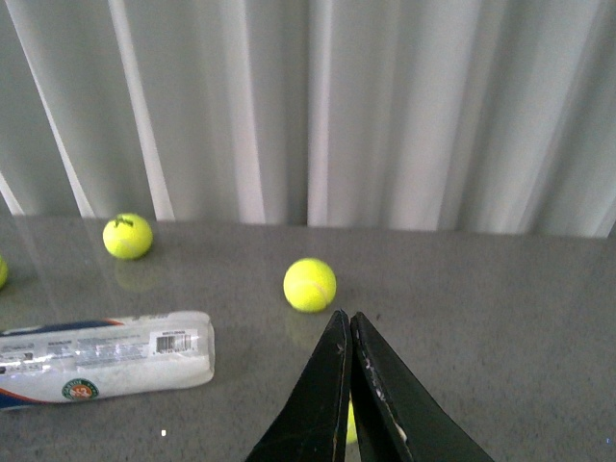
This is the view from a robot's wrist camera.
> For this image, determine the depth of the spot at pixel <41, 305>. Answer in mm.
508
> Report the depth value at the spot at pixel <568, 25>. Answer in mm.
509
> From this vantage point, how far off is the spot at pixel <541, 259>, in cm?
62.4
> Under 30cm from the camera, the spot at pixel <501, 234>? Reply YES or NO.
NO
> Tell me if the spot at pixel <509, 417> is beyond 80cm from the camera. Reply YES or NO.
NO
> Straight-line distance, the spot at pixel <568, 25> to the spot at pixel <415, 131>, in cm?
23.5
